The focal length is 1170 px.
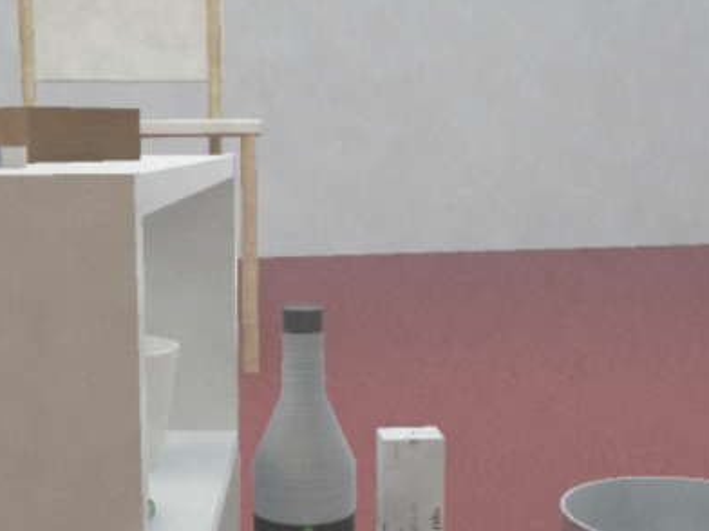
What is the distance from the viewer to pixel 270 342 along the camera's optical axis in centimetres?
245.9

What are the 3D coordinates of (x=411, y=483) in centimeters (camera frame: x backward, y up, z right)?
(-91.9, -17.1, 4.4)

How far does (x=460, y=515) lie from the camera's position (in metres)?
1.325

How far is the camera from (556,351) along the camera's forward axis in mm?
2361

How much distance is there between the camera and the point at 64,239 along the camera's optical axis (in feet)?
1.215

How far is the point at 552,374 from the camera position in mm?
2125

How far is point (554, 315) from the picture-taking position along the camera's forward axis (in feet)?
9.332

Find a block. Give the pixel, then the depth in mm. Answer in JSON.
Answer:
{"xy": [62, 132], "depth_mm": 579}

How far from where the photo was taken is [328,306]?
2997 mm

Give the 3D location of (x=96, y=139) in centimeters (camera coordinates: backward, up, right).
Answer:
(-59.8, 6.5, -13.3)

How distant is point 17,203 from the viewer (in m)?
0.369
